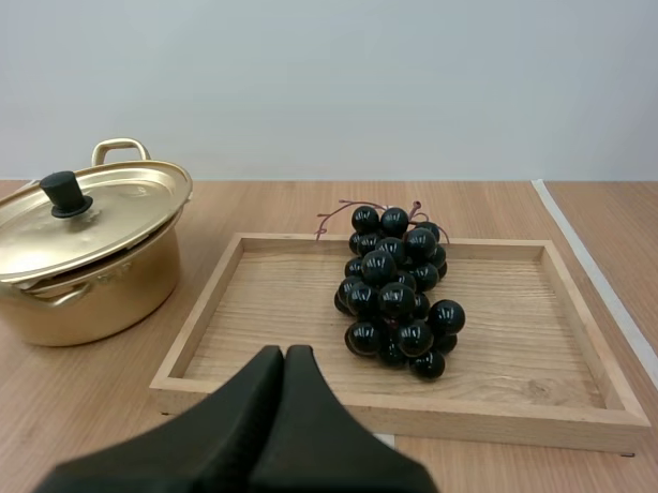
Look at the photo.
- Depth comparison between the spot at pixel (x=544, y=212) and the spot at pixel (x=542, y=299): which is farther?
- the spot at pixel (x=544, y=212)
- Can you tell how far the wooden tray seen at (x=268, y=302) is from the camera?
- 12.1 inches
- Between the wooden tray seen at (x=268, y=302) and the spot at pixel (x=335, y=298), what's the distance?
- 2.2 inches
